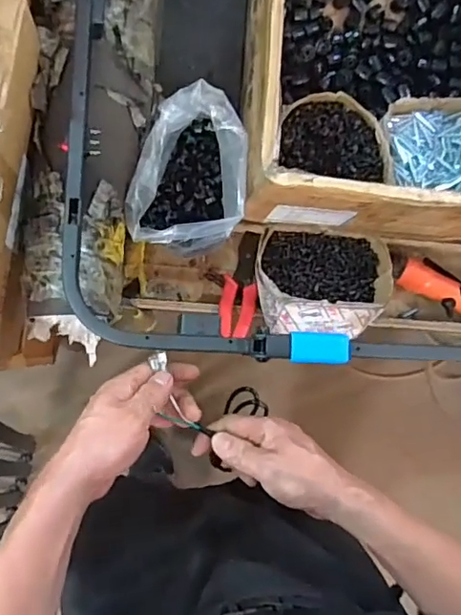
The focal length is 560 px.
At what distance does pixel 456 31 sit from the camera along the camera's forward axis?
0.82 meters

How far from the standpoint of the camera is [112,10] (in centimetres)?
57.8

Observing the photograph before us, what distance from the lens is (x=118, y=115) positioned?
0.58 m

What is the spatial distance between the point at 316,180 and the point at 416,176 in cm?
20.0

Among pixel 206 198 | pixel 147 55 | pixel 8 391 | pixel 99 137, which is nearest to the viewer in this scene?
pixel 99 137

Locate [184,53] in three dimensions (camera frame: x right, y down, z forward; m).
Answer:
(-0.070, -0.372, 0.800)

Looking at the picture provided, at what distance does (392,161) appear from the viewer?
0.75 m

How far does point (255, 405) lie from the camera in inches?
32.45

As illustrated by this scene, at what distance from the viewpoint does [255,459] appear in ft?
1.80

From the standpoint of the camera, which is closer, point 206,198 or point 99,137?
point 99,137

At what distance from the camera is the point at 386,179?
73.5 centimetres

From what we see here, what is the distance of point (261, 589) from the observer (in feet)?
1.64

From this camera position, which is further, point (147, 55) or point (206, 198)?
point (206, 198)

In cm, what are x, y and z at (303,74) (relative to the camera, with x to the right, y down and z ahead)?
(9.8, -32.5, 78.2)

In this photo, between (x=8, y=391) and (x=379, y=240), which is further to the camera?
(x=8, y=391)

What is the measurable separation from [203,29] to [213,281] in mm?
371

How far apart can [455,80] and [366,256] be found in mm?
285

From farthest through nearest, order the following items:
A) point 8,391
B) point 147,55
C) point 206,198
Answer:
point 8,391, point 206,198, point 147,55

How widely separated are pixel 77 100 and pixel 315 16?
44.6cm

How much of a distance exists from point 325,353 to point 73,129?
0.32m

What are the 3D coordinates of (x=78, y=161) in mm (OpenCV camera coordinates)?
(-149, -142, 523)

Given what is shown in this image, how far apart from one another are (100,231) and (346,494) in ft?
1.15

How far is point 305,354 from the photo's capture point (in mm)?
521
